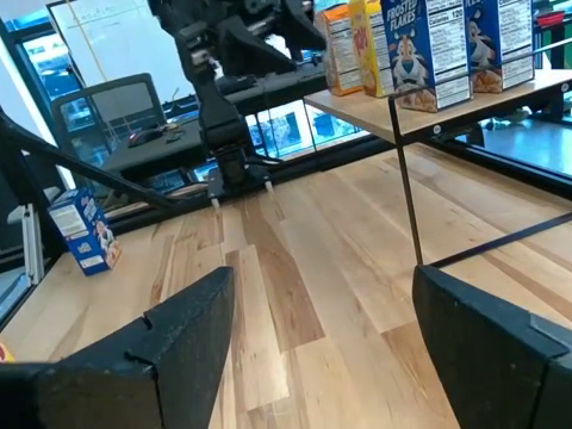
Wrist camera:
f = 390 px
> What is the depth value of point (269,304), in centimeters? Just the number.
42
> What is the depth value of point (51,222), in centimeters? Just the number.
72
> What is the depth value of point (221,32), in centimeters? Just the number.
38
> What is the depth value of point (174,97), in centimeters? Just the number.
302
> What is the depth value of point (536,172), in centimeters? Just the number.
49
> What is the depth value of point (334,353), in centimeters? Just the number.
33
